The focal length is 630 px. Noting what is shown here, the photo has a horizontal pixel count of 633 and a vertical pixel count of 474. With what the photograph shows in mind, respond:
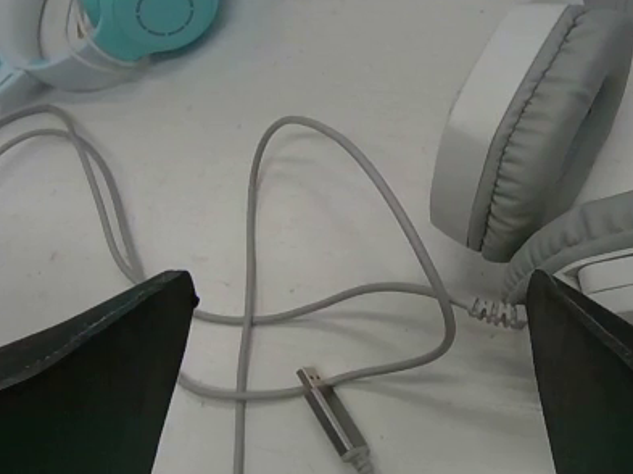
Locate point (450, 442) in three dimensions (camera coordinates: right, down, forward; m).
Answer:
(0.060, 0.091, 0.277)

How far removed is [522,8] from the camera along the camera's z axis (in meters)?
0.227

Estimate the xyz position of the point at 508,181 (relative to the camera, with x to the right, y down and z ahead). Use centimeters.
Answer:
(6.7, -1.9, 21.4)

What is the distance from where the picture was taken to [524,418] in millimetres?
267

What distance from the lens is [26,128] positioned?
1.482ft

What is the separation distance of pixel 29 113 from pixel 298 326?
0.264 meters

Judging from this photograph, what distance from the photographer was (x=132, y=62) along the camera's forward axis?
1.334 ft

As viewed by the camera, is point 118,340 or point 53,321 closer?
point 118,340

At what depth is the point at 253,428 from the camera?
0.316m

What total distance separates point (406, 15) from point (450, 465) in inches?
9.69

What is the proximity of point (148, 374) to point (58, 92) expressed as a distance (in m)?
0.376

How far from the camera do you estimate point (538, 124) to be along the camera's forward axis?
0.206 m

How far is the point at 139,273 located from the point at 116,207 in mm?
49

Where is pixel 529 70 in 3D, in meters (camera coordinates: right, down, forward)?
(0.075, -0.059, 0.213)

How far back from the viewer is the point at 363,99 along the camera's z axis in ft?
1.163

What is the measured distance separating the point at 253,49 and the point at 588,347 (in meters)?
0.336

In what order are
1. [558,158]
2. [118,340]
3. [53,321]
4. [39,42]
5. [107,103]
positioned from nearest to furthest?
[118,340]
[558,158]
[53,321]
[107,103]
[39,42]

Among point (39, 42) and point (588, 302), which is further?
point (39, 42)

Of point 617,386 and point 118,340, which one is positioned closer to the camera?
point 617,386

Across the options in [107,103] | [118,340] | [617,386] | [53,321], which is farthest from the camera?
[107,103]

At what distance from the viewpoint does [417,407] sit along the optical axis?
0.942 feet

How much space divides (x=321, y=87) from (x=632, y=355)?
0.984 feet

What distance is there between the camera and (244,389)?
0.324 m
